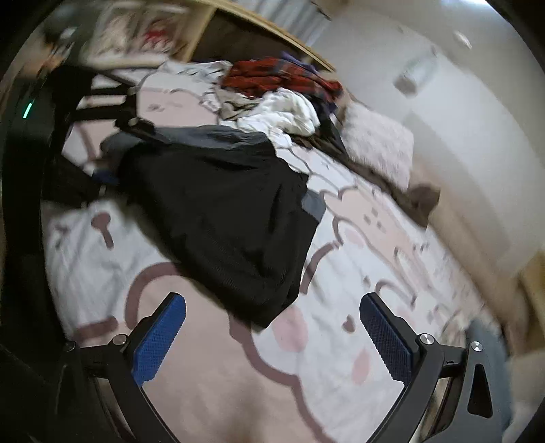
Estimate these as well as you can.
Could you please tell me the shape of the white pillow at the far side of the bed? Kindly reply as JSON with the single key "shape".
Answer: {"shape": "roughly rectangular"}
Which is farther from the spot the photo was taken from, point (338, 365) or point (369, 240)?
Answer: point (369, 240)
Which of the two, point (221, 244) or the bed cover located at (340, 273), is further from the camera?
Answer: bed cover located at (340, 273)
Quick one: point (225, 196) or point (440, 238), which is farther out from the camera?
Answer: point (440, 238)
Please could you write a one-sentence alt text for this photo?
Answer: A wide-angle view past gripper fingers of a bed with a patterned sheet, a piece of dark fabric and a pile of cloth items.
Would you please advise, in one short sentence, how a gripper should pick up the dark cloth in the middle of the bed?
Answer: Pinch a raised fold or edge of the cloth gently and lift it slowly so it doesn't drag the bedding along.
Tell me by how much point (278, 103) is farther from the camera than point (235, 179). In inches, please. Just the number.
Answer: 10
